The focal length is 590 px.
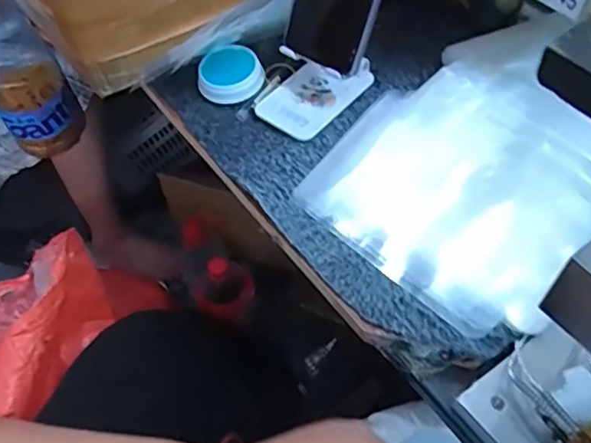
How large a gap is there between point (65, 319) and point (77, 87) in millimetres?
406

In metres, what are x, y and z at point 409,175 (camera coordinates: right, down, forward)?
(0.092, -0.037, 0.481)

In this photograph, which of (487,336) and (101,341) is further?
(101,341)

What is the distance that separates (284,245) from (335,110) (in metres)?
0.14

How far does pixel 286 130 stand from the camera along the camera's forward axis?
0.52m

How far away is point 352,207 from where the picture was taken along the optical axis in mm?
470

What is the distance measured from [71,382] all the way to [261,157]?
0.32 m

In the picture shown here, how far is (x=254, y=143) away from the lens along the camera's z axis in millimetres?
521

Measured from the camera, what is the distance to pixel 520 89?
0.51 metres

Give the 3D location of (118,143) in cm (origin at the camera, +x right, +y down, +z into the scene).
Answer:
(-36.3, -15.9, 118.0)

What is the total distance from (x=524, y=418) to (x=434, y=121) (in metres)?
0.24

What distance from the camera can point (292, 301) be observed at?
1.02 m

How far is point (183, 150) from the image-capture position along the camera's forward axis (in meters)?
1.29

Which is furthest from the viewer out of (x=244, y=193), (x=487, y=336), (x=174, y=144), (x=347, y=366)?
(x=174, y=144)

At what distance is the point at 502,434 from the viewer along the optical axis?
0.38 metres

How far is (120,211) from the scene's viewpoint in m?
1.28

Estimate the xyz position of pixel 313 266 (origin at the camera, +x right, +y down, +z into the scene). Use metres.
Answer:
(0.014, 0.034, 0.448)

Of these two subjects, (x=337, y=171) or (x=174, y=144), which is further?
(x=174, y=144)

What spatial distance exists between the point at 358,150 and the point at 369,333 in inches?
6.24

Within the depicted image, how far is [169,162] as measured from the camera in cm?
128.5

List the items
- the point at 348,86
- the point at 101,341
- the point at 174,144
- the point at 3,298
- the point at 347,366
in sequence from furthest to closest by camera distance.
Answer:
the point at 174,144, the point at 3,298, the point at 347,366, the point at 101,341, the point at 348,86

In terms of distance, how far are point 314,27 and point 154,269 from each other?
0.82 meters

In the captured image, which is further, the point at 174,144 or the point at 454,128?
the point at 174,144
